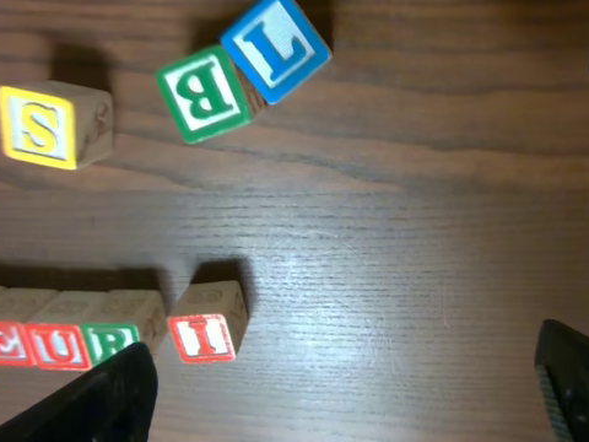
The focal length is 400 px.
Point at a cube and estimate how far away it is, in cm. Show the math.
Pixel: (54, 112)
Opposite edges: (55, 81), (55, 167)
Span in the image = 167 - 81 = 86 px
Actual span: about 3.7 cm
Depth = focal length * actual span / span in the image = 400 * 3.7 / 86 = 17.2 cm
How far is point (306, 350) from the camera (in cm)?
23.8
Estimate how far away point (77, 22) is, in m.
0.173
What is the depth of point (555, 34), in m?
0.167
